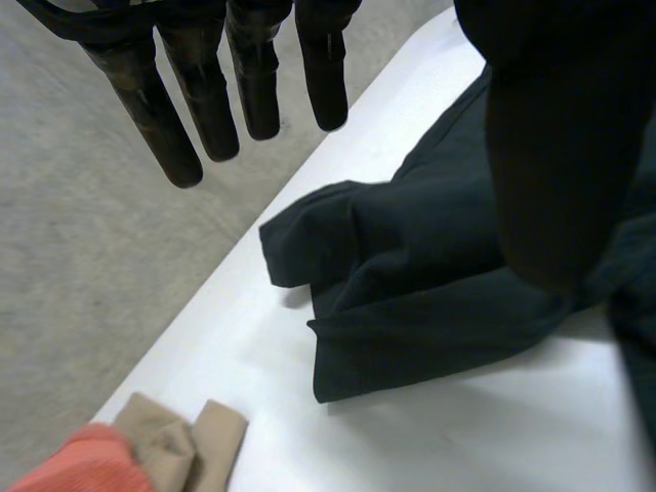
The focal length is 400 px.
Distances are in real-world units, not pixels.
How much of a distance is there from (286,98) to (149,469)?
633 millimetres

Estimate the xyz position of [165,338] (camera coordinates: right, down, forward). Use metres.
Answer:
(-0.236, 0.129, 0.580)

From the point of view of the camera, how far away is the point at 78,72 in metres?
0.55

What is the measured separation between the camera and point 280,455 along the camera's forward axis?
0.25m

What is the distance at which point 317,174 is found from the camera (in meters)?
0.63

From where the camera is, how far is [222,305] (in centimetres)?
50.6

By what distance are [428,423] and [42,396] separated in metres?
0.55

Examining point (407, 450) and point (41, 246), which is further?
point (41, 246)

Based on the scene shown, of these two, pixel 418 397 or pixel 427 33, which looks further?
pixel 427 33

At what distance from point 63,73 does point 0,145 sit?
126 millimetres

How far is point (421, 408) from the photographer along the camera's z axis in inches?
8.27

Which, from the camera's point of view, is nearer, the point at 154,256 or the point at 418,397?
the point at 418,397

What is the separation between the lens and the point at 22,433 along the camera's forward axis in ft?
1.70

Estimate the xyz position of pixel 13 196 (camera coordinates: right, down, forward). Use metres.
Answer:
(-0.406, -0.069, 0.514)

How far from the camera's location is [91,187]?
562 millimetres

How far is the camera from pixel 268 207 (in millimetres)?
701

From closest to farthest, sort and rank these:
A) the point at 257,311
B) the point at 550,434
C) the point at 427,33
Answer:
the point at 550,434
the point at 257,311
the point at 427,33

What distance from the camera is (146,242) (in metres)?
0.60

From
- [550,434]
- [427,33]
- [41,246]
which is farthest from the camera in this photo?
[427,33]

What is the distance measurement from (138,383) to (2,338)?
0.18 metres

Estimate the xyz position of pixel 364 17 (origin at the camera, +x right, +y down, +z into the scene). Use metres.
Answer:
(0.074, -0.485, 0.836)

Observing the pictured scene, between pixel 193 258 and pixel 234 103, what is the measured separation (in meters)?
0.27

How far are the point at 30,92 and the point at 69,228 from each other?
18.2cm
